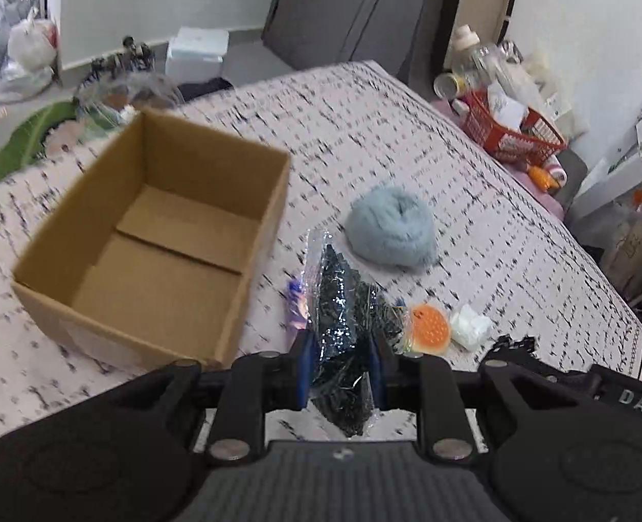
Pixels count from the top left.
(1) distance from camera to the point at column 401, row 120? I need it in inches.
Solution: 21.5 in, roughly.
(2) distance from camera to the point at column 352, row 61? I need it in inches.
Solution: 49.0 in, roughly.
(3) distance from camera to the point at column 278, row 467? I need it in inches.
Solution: 2.3 in, roughly.
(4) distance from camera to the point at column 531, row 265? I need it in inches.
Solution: 18.0 in, roughly.
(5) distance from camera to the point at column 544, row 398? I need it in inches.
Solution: 3.0 in, roughly.
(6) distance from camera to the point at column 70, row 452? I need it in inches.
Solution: 2.1 in, roughly.
